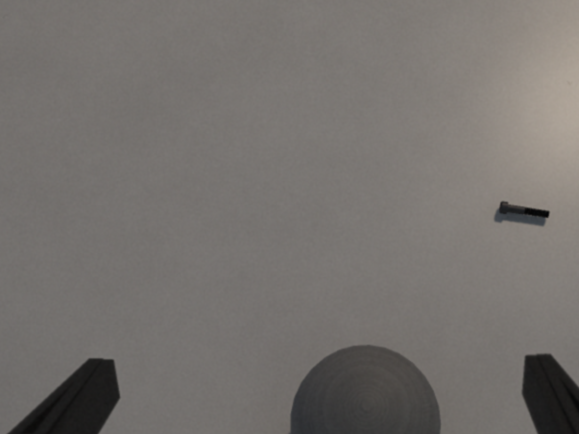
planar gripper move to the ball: 1.0 cm to the right and 5.9 cm down
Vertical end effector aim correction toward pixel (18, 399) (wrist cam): Down
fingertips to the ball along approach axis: 7.2 cm
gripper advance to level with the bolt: 18.4 cm
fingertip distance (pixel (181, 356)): 17.0 cm
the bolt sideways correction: 8.7 cm to the right
